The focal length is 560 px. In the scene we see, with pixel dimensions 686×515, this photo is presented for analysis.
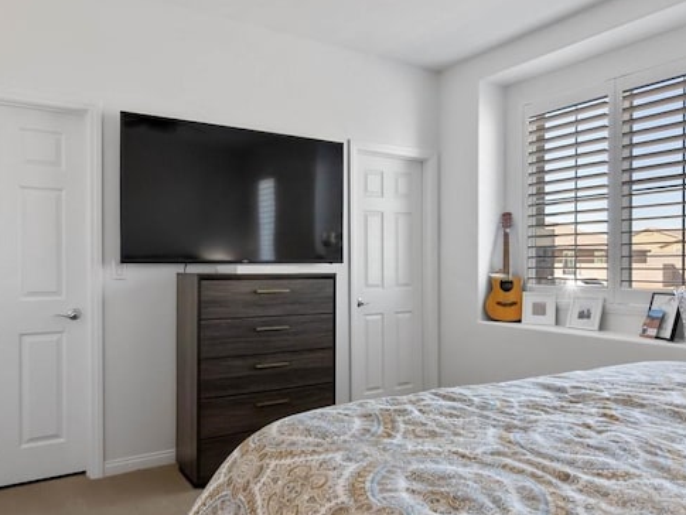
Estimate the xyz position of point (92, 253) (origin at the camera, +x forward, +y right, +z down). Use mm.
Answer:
(2905, -1316, -18)

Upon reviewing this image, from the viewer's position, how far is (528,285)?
3967 mm

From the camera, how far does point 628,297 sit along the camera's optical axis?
11.1ft

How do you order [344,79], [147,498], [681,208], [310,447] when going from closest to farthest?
[310,447] → [147,498] → [681,208] → [344,79]

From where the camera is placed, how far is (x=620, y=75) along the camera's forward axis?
11.3ft

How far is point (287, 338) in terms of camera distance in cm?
304

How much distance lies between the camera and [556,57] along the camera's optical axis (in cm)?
356

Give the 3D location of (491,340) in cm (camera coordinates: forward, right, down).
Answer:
(382, 101, 57)

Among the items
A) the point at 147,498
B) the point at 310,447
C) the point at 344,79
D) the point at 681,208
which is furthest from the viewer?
the point at 344,79

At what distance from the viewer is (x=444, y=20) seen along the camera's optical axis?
340 centimetres

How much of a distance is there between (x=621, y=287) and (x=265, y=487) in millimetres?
3035

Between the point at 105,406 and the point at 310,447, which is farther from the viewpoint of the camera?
the point at 105,406

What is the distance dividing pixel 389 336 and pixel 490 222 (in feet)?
3.56

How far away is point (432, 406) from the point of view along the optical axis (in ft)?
4.46

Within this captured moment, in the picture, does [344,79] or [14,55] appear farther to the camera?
[344,79]

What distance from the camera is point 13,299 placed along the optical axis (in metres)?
2.78

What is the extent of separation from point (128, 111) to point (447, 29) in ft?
6.54

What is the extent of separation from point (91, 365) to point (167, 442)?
0.62m

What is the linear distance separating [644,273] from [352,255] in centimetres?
178

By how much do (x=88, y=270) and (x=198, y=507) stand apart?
82.8 inches

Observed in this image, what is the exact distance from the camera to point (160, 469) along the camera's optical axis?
307 cm

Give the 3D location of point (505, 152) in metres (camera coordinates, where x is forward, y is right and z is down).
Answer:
(4.13, 1.19, -0.77)

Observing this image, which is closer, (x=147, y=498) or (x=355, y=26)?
(x=147, y=498)
